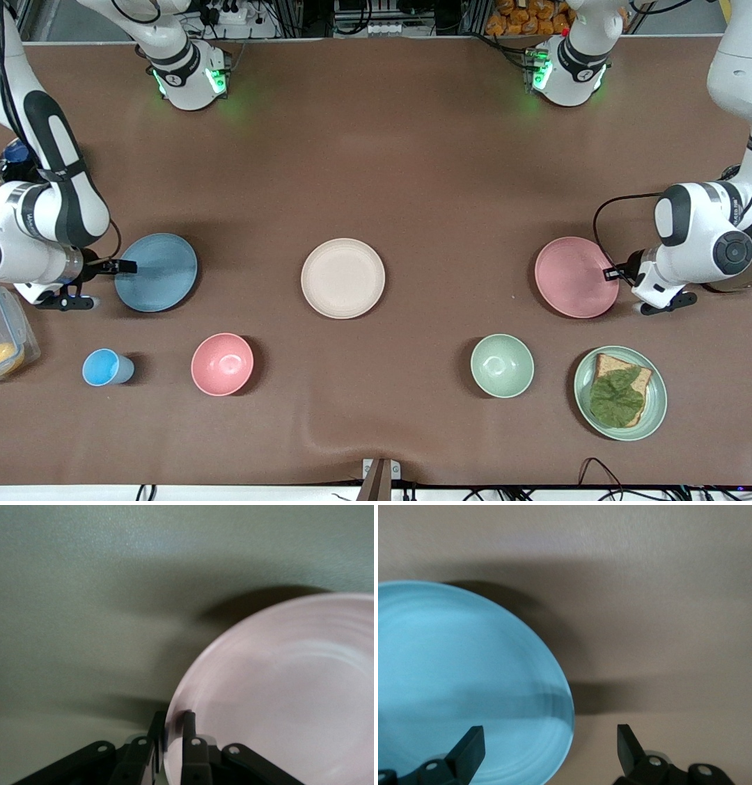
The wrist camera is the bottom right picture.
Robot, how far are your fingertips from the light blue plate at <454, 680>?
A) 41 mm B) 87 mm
B)
